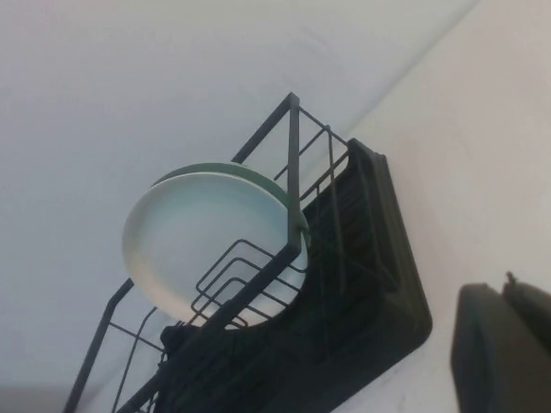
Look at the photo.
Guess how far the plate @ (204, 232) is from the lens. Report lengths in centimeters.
57.2 centimeters or so.

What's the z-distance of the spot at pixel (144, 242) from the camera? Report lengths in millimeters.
Estimated at 585 millimeters.

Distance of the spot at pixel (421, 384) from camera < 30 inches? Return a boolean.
True

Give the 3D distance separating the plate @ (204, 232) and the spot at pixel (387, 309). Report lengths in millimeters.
I'd say 231 millimeters.

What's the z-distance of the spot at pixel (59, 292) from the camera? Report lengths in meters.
0.828 meters.

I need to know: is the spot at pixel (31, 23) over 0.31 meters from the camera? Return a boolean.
True

